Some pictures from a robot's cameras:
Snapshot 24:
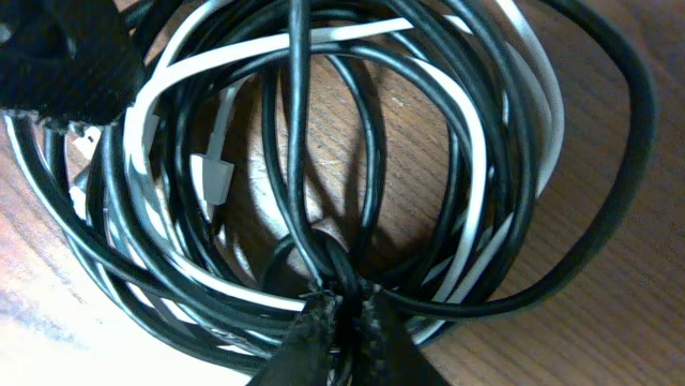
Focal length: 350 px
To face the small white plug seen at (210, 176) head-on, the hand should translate 4.0 cm left and 3.1 cm up.
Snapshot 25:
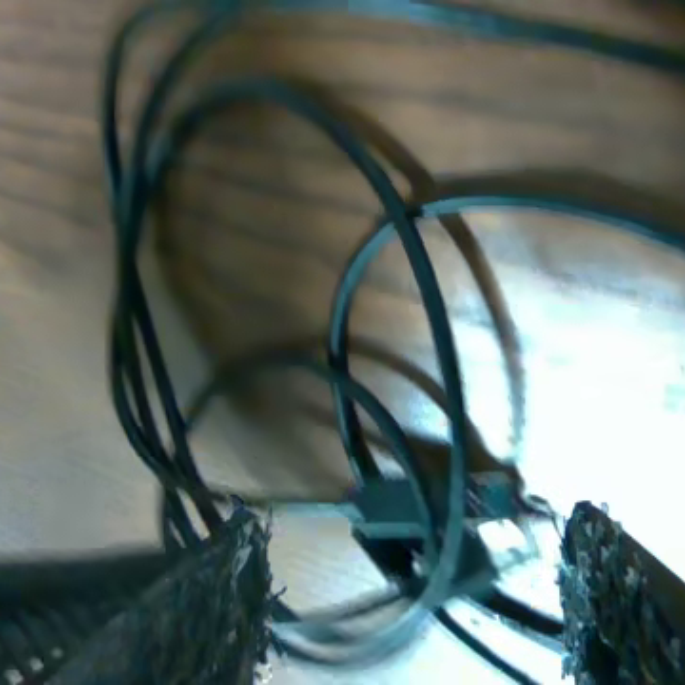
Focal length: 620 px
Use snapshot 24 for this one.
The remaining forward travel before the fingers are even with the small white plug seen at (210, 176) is 2.7 cm.
